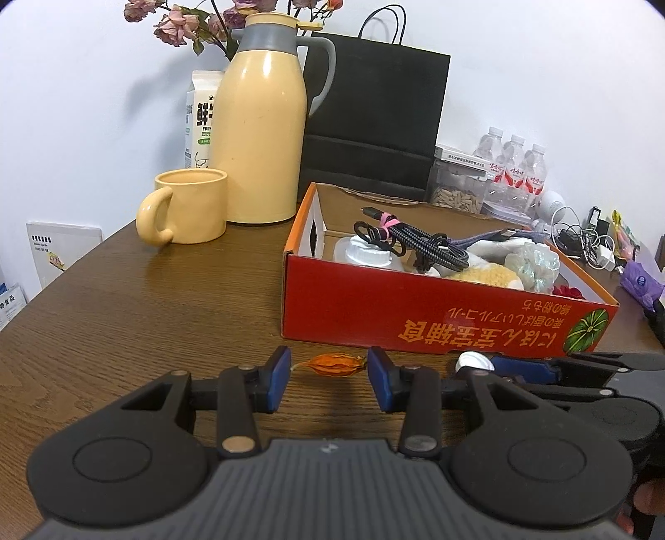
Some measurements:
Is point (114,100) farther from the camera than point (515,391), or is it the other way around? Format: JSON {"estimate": "point (114,100)"}
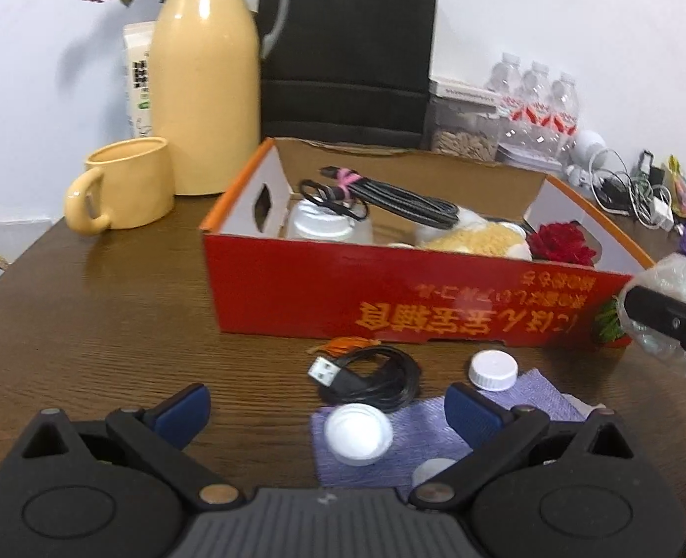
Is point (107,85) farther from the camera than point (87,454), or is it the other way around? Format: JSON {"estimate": "point (107,85)"}
